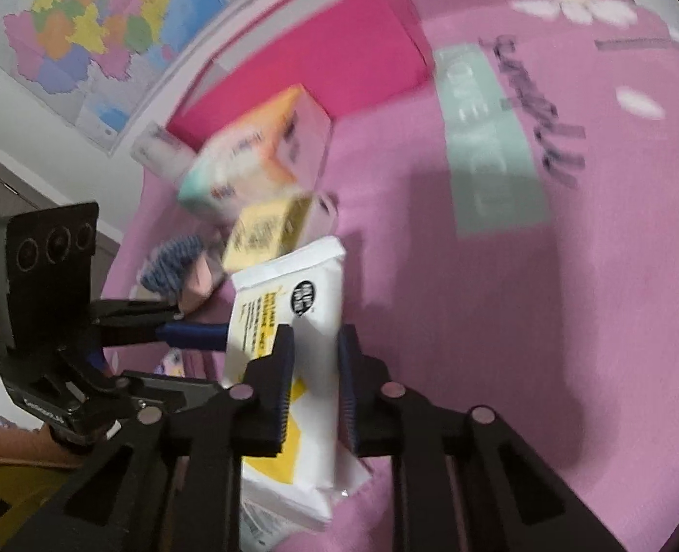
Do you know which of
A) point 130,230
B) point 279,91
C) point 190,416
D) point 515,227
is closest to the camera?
point 190,416

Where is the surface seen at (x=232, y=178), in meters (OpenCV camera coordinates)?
(-0.076, -0.069, 0.196)

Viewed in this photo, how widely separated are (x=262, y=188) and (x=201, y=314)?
11.7 cm

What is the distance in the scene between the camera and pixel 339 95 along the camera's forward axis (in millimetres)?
212

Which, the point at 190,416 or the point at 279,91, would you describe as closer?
the point at 190,416

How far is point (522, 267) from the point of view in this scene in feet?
0.367

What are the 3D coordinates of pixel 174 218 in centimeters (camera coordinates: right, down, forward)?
(-23.4, -8.0, 37.2)

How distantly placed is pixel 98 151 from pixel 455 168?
1021mm

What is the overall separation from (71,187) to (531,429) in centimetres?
161.4

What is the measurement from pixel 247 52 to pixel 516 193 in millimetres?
399

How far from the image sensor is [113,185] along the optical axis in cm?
85.7

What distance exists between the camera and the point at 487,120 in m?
0.148

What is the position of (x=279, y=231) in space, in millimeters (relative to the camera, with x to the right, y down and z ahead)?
(-36, -26, 174)

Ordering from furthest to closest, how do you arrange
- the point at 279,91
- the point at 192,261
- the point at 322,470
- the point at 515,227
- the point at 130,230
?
the point at 130,230, the point at 192,261, the point at 279,91, the point at 515,227, the point at 322,470

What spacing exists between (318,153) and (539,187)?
16.0cm

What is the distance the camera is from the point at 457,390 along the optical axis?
10.8 centimetres

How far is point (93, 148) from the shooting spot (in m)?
0.643

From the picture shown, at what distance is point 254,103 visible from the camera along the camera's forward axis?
0.224 meters

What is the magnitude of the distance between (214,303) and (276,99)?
17.5cm

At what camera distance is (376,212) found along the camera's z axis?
6.75 inches

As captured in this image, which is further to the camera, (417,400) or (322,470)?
(322,470)

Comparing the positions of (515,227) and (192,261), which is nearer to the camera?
(515,227)

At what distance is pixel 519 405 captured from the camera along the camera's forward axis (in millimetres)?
91
